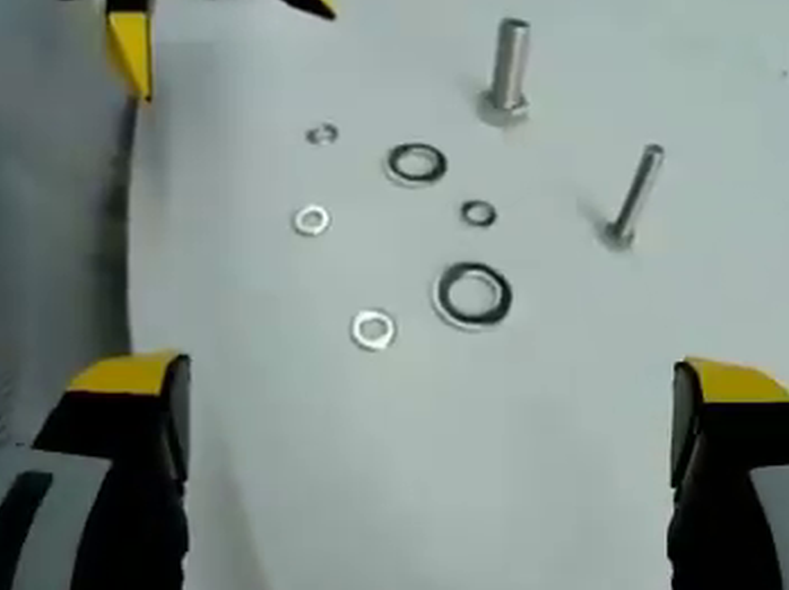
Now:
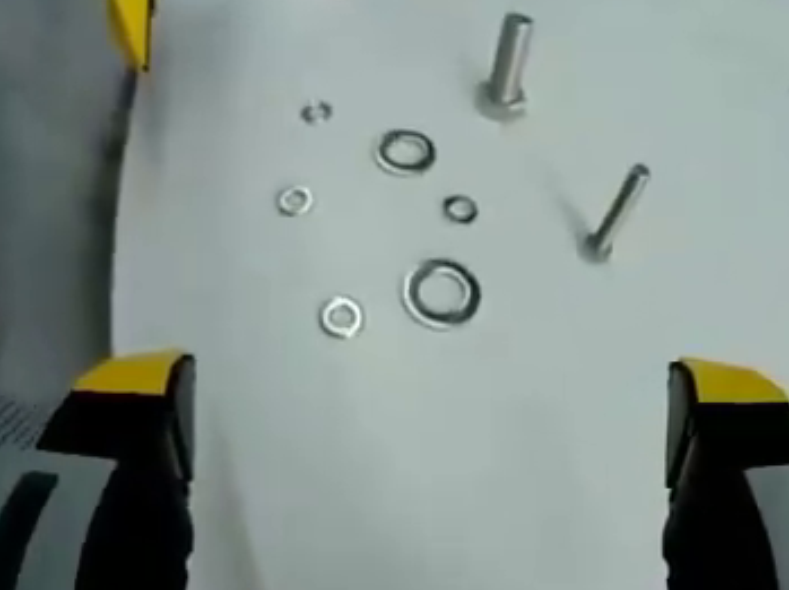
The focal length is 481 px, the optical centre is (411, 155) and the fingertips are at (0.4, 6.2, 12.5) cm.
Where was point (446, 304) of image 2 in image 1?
[478, 305]
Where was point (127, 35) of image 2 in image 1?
[128, 64]
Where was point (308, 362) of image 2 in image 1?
[341, 378]
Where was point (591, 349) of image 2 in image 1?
[626, 335]
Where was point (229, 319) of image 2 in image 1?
[253, 343]
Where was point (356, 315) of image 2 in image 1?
[387, 326]
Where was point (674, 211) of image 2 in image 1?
[687, 197]
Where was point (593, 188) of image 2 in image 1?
[606, 179]
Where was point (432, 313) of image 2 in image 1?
[465, 315]
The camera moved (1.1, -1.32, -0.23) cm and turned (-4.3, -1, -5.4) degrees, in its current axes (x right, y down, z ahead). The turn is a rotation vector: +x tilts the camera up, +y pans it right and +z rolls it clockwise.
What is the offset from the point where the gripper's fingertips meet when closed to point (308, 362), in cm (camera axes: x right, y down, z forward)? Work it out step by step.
Match in image 1: (341, 378)
Lens distortion: significant, but it mostly cancels in the depth
With the camera's turn undone = (341, 378) rotated by (4.3, 1, 5.4) degrees = (333, 328)
Parallax in y = 328 − 362 = -34 px
Pixels from centre = 328 − 155 = 173 px
Depth = (focal length × move down − pixels from centre × move ahead) / parallax = (481 × (-1.32) − 173 × (-0.23)) / (-34) = (-634.92 − (-39.79)) / (-34) = -595.13 / (-34) = 17.5 cm
Right of the camera ≈ -4.1 cm
Down from the camera ≈ 8.2 cm
From the fingertips = (right, down, depth) − fingertips = (-4.1, 8.2, 17.5) − (0.4, 6.2, 12.5) = (-4.5, 2.0, 5.0) cm
Between the fingers? no
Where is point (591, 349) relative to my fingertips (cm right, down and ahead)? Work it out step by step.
Match in image 1: (626, 335)
Lens distortion: too large to triangulate
Depth by eye ≈ 19.4 cm
Right of the camera ≈ 8.1 cm
Down from the camera ≈ 8.8 cm
From the fingertips = (right, down, depth) − fingertips = (8.1, 8.8, 19.4) − (0.4, 6.2, 12.5) = (7.7, 2.6, 6.9) cm
Between the fingers? no
